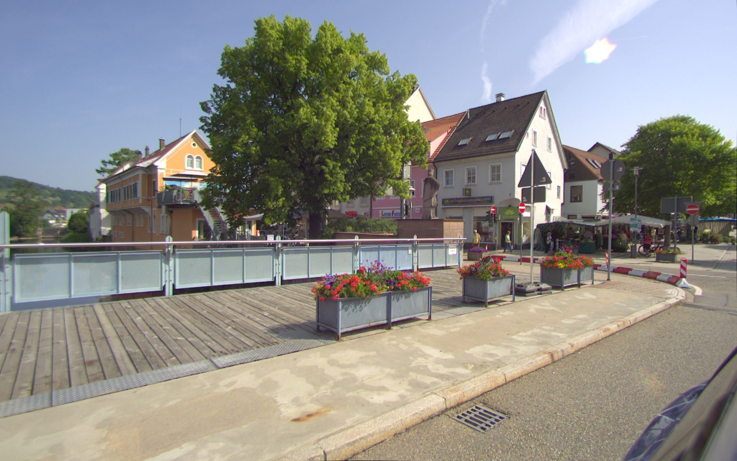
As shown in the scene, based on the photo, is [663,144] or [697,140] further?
[663,144]

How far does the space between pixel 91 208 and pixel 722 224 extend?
343ft

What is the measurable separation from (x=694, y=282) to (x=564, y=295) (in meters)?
7.61

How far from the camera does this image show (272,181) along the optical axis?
17817 mm

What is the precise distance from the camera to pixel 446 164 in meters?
34.3

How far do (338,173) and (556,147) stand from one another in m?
26.4

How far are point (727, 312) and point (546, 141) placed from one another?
2988 cm

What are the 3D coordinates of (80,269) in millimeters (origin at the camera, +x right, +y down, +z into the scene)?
(-4729, 703, 6375)

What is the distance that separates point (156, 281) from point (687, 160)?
108 feet

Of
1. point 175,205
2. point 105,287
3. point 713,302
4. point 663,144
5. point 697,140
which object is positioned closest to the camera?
point 105,287

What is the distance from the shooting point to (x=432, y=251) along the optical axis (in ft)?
39.4

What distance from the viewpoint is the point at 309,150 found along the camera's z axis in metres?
20.0

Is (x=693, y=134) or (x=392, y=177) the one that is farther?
(x=693, y=134)

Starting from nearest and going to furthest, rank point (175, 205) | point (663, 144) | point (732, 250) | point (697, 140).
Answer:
point (697, 140) < point (663, 144) < point (732, 250) < point (175, 205)

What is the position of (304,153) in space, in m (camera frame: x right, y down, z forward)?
(-3.17, -3.72, 20.38)

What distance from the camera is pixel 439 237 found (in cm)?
1319

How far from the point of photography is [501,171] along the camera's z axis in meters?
30.3

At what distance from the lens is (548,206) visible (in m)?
34.5

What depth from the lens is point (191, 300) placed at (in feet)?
101

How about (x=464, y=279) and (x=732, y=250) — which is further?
(x=732, y=250)

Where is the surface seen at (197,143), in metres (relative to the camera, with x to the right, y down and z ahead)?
(-19.10, -9.13, 43.83)

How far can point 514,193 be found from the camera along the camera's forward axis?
3013 cm

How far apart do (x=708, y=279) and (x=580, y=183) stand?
28.8 m
